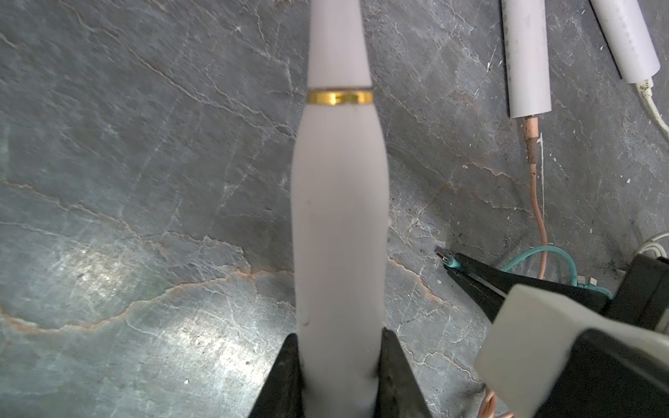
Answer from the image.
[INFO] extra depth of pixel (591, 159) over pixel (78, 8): 144 mm
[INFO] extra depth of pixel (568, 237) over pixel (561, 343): 178 mm
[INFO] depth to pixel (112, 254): 119 mm
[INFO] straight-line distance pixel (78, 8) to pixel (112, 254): 90 mm
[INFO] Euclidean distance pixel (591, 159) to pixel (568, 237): 72 mm
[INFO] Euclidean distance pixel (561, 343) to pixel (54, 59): 184 mm
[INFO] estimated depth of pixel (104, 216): 116 mm
